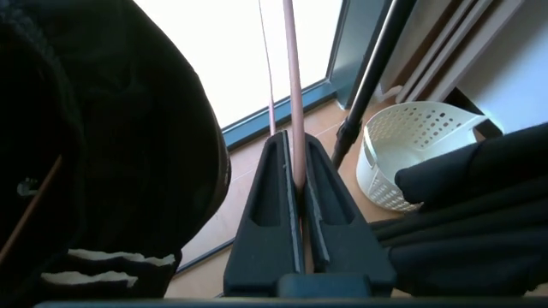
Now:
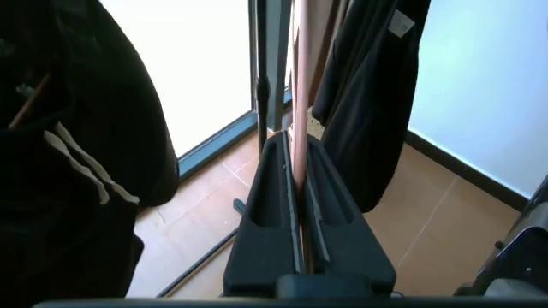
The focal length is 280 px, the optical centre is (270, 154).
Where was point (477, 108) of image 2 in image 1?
out of view
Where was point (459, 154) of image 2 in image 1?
out of view
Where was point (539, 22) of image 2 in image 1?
out of view
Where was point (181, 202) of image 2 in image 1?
[232, 169]
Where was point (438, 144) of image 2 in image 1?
out of view
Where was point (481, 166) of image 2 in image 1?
out of view
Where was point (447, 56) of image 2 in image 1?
out of view
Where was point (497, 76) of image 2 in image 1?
out of view
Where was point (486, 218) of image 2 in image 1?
out of view
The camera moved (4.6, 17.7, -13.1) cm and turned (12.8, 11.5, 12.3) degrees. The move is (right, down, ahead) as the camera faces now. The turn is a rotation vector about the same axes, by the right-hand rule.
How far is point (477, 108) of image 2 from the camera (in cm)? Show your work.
In image 1: out of view, so can't triangulate
Estimated depth: about 113.5 cm
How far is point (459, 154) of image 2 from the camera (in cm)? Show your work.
In image 1: out of view, so can't triangulate
Estimated depth: about 130.7 cm
